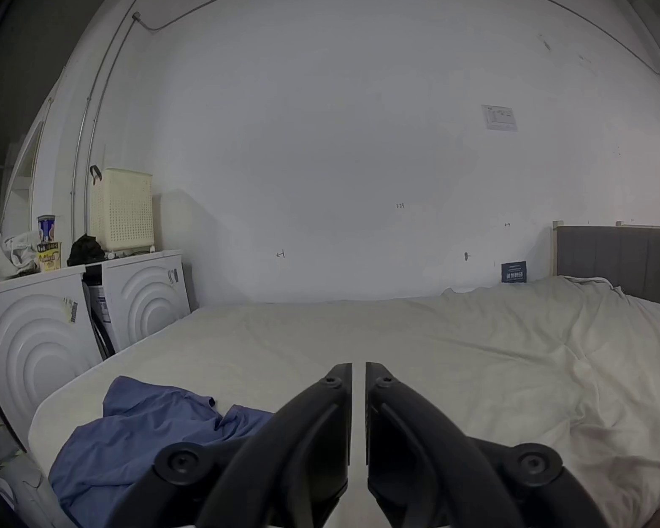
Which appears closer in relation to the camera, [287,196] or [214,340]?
[214,340]

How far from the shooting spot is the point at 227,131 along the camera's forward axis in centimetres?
125.2

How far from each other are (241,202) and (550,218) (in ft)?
5.983

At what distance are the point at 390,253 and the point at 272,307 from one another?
0.646 m

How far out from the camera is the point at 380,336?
70.9cm

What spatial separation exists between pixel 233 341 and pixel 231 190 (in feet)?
2.955

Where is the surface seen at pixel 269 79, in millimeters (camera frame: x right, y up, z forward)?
(-404, 1125, 1170)

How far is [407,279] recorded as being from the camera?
119.1cm

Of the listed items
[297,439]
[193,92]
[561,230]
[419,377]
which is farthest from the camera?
[193,92]

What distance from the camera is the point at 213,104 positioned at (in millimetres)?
1247

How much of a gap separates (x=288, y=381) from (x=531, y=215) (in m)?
1.449

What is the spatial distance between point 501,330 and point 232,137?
5.300ft

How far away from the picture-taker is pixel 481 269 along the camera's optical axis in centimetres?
112.1

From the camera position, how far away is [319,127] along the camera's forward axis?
116.7cm

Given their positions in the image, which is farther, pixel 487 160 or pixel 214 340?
pixel 487 160

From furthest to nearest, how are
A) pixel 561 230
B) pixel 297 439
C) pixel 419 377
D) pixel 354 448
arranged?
pixel 561 230 → pixel 419 377 → pixel 354 448 → pixel 297 439

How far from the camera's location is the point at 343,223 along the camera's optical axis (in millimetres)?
1213

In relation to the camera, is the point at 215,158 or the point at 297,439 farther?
the point at 215,158

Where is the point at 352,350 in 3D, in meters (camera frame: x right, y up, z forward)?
(0.061, -0.242, 0.642)

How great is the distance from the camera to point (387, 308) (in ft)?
3.178

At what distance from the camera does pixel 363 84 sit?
3.589ft

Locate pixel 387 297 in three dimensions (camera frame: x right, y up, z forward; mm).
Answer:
(297, -177, 1217)

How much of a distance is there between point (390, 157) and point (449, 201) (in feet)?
1.270
